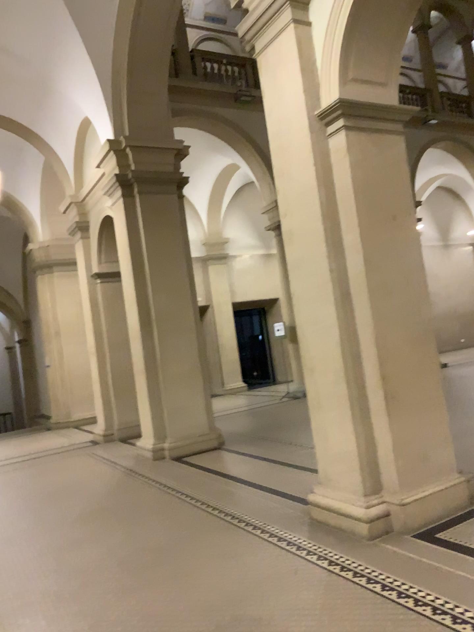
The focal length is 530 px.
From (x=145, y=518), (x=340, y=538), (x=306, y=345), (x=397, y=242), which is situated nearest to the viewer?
(x=340, y=538)

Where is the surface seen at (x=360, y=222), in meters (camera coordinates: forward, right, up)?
(3.95, 0.93, 0.65)

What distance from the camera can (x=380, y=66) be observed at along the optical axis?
409cm

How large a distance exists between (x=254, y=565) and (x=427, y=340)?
207 cm

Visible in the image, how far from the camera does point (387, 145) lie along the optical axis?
4086 mm

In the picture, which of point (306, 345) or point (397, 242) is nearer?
point (397, 242)

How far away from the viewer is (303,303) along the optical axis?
426 cm

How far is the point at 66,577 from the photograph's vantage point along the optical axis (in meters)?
3.78

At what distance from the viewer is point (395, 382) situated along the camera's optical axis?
3889mm

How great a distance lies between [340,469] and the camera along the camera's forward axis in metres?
4.12

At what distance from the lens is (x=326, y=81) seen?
4008mm

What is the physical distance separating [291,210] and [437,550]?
2678mm

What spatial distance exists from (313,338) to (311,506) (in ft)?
4.83

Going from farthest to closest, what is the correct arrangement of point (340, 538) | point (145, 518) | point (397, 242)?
point (145, 518)
point (397, 242)
point (340, 538)

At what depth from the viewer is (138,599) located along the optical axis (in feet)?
10.9

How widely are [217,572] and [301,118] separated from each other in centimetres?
337

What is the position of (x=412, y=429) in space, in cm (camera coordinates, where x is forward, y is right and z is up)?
(390, 130, -89)

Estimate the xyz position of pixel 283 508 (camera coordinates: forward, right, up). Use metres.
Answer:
(4.57, 0.42, -1.73)

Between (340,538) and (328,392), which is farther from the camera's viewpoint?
(328,392)

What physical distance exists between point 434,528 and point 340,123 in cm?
304

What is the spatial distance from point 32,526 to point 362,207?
4132mm

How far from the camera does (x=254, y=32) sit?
4.54m
